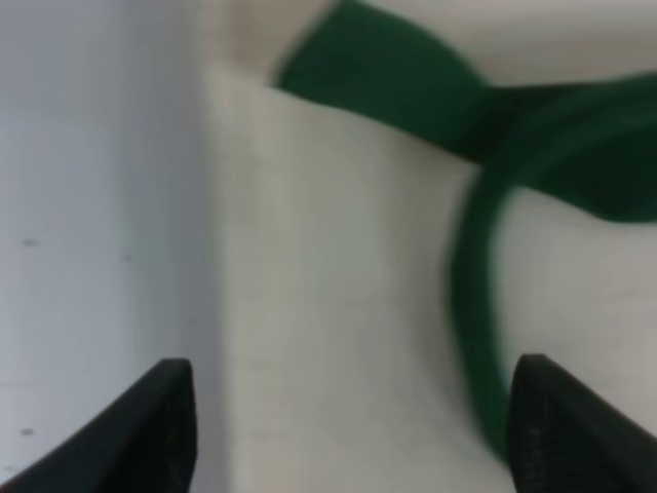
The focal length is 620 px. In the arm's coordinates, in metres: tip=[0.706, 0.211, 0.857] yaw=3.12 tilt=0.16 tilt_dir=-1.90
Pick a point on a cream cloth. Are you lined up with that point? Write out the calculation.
Cream cloth: at (339, 308)
Going straight down, the gripper lands at: (326, 251)
Error right in the image: about 0.004 m
Error up in the image: about -0.023 m
Image right, in the arm's axes = (cos(yaw), sin(yaw)) = (cos(3.12), sin(3.12)) = (-1.000, 0.022)
Image up, in the arm's axes = (-sin(yaw), cos(yaw)) = (-0.022, -1.000)
Move = error right * image right + error up * image up = 0.004 * (-1.000, 0.022) + (-0.023) * (-0.022, -1.000) = (-0.003, 0.023) m
Target = tip + move = (0.706, 0.211) + (-0.003, 0.023) = (0.703, 0.234) m
Distance to move = sqrt((-0.003)^2 + 0.023^2) = 0.023 m
Lined up (within 0.02 m)? 0.023 >= 0.02, so no
